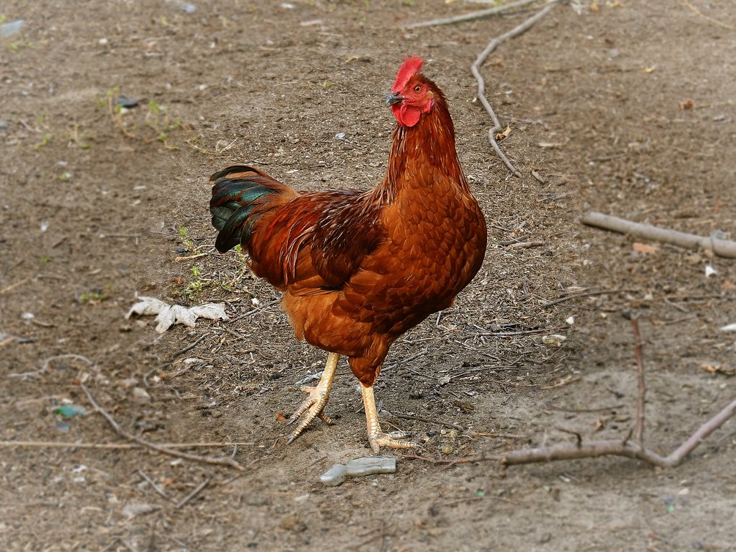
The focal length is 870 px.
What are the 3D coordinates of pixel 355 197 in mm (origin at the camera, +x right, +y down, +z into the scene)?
(-62, -390, 4299)

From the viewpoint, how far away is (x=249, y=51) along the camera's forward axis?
25.5 ft

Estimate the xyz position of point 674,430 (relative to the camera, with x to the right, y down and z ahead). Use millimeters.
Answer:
(1360, 685, 3851)

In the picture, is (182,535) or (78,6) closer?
(182,535)

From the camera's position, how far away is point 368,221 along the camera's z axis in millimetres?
3901

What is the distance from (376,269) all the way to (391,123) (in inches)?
125

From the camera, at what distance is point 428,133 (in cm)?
375

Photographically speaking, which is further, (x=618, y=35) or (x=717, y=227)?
(x=618, y=35)

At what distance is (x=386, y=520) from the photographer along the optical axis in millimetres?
3454

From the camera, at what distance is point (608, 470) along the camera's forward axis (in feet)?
11.7

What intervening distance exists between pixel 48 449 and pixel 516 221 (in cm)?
335

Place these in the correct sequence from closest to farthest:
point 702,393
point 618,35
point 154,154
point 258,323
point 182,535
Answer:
point 182,535
point 702,393
point 258,323
point 154,154
point 618,35

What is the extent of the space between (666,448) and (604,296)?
1.63 meters

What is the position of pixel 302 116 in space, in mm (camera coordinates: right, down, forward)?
(-516, -1262, 6872)

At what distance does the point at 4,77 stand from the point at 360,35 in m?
3.14

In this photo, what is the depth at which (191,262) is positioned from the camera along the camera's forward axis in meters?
5.54

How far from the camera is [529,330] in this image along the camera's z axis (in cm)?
497

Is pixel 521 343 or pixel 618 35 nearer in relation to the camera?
pixel 521 343

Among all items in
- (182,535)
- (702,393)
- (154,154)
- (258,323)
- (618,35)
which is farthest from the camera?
(618,35)

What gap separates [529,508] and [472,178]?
10.8 feet

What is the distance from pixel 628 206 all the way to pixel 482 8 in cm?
359

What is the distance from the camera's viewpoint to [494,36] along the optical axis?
818cm

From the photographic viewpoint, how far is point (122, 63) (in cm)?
771
